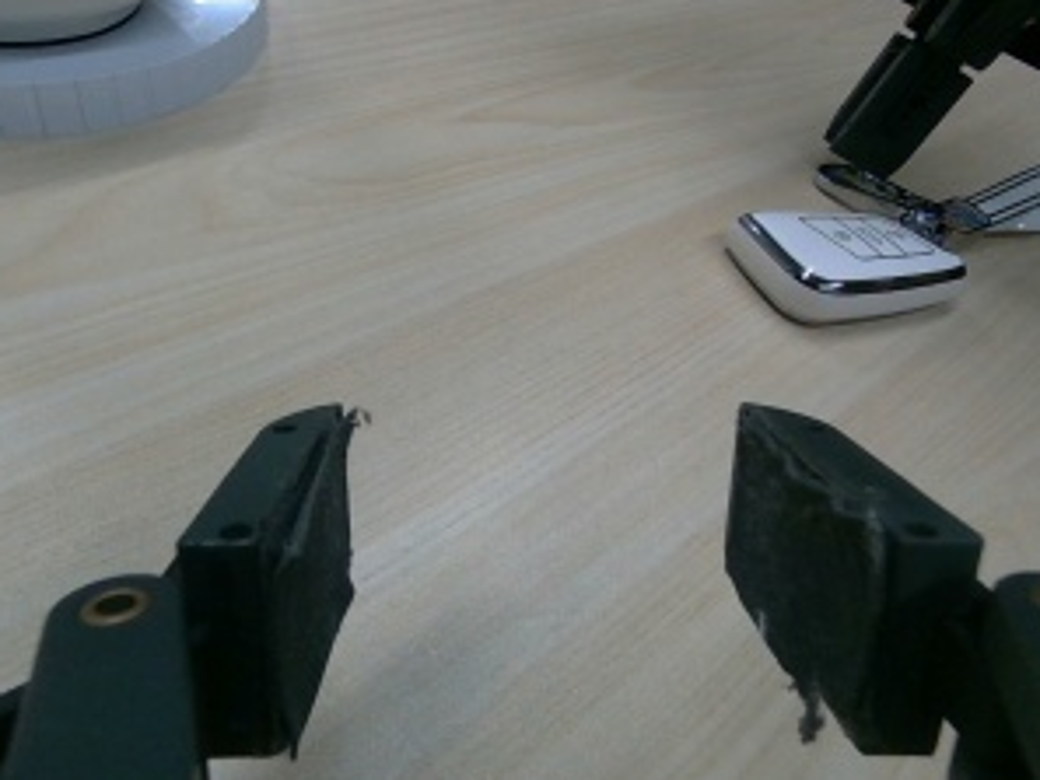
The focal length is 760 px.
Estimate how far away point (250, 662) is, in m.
0.071
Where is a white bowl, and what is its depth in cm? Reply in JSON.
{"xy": [64, 19], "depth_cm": 20.0}
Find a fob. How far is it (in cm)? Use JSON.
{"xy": [838, 267], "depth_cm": 21.4}
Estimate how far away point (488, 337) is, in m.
0.190
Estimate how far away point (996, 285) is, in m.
0.261
